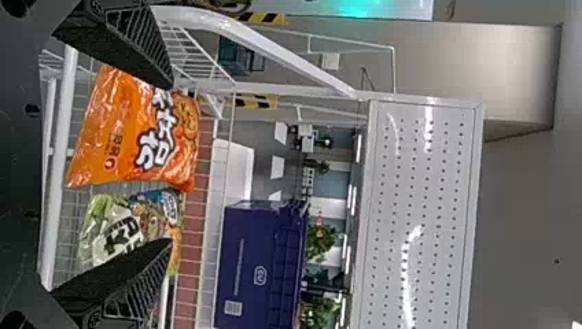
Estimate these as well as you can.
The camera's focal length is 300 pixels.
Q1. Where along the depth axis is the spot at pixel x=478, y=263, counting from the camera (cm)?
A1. It's 267.7 cm away.

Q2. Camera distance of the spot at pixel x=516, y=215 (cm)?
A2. About 224.0 cm.

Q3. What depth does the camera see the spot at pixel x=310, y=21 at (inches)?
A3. It's 86.3 in away.

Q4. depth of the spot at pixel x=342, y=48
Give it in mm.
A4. That's 2139 mm.

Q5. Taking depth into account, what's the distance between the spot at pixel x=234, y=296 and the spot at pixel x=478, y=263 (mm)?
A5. It's about 2477 mm.

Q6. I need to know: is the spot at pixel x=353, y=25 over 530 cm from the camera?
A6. nope

